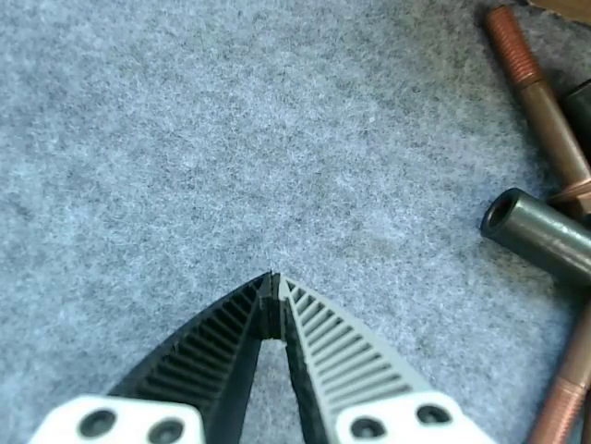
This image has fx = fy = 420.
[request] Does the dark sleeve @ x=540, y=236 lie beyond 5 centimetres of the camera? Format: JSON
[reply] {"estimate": true}
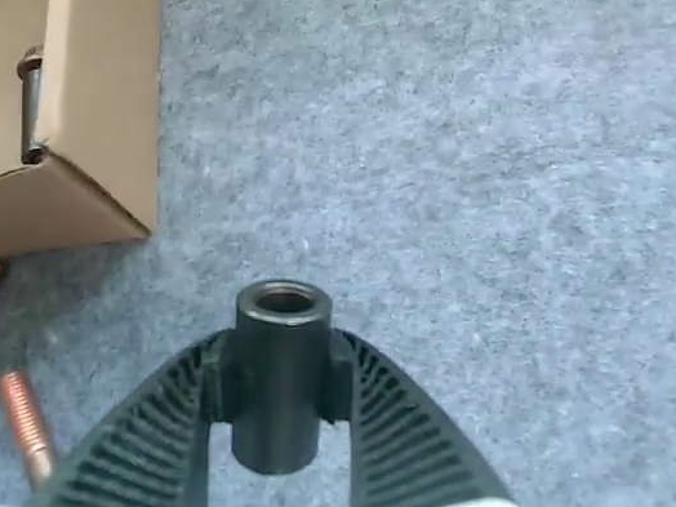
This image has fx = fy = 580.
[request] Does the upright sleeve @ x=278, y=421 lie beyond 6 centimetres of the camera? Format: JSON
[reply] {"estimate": true}
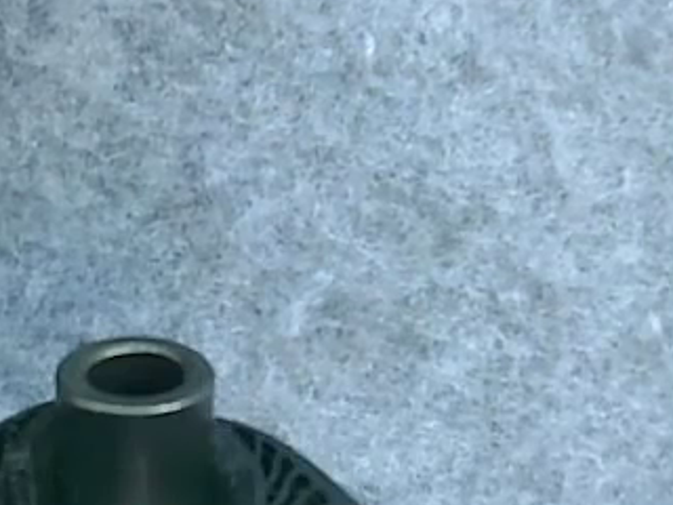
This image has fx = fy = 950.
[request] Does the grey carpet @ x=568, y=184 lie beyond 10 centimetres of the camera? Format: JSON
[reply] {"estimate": true}
